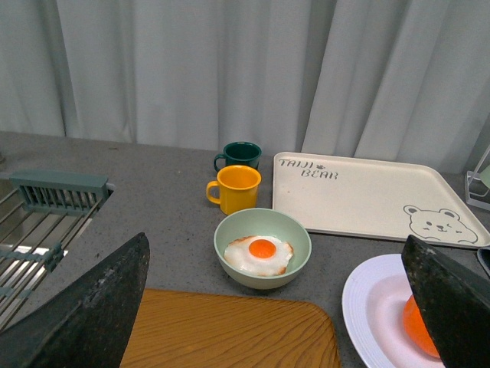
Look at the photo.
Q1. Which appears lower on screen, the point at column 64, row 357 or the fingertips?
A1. In the picture, the point at column 64, row 357 appears lower than the fingertips.

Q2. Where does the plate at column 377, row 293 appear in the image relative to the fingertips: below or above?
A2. The plate at column 377, row 293 appears below the fingertips in the image.

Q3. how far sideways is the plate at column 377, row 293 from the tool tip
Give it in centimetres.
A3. Looks like 16.7 cm right.

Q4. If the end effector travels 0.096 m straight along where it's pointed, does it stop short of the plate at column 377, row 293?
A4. Yes.

